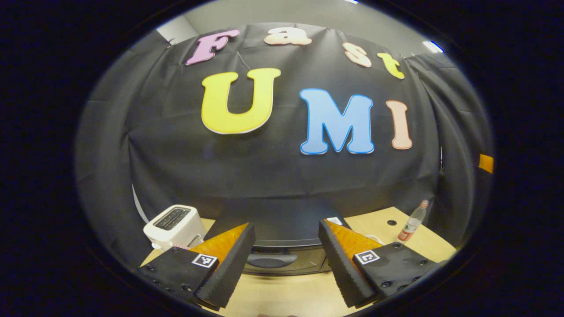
- Please determine whether the spot at pixel <193, 235> is closer to the camera than the white toaster @ <172, 225>. (yes/no)
- no
- Report the depth value at the spot at pixel <193, 90>.
- around 47.4 centimetres
- Which is closer: the spot at pixel <173, 102>, the dark electric oven @ <282, 229>?
- the dark electric oven @ <282, 229>
- So how far is the dark electric oven @ <282, 229> from the spot at pixel <193, 235>?
- around 30.8 centimetres
- How far is the spot at pixel <193, 143> from where the picture was taken?
- around 50.2 centimetres
- depth of the spot at pixel <197, 75>
- around 46.5 centimetres
- What is the depth value of the spot at pixel <332, 70>?
- around 50.2 centimetres
- Please determine how far apart the spot at pixel <197, 75> and the white toaster @ <172, 225> are.
- around 72.0 centimetres
